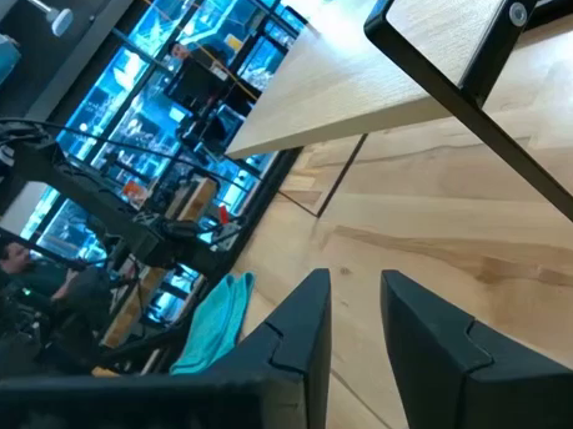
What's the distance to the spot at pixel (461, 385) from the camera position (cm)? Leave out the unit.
6.0

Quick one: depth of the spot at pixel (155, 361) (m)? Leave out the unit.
0.749

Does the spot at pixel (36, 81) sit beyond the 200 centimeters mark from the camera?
Yes

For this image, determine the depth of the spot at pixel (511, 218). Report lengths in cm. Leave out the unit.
26.2

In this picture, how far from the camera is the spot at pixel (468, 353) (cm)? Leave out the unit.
6.2

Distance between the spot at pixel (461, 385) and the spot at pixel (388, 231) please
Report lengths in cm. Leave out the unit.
33.0

